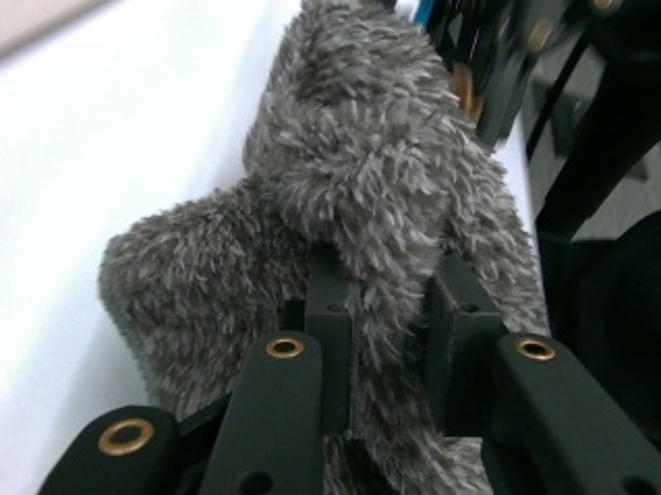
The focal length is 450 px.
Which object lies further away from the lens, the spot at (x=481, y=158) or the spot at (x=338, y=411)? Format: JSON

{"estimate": "spot at (x=481, y=158)"}

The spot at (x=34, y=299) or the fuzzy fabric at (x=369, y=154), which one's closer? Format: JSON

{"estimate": "fuzzy fabric at (x=369, y=154)"}

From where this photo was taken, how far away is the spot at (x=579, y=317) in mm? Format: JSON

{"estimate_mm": 316}

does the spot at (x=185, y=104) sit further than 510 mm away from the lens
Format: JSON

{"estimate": false}

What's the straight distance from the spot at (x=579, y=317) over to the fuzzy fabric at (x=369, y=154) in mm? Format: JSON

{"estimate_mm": 288}

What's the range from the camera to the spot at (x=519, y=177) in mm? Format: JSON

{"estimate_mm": 268}

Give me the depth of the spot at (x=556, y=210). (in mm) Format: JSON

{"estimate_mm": 537}

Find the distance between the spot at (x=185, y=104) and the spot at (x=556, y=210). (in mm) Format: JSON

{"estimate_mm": 456}

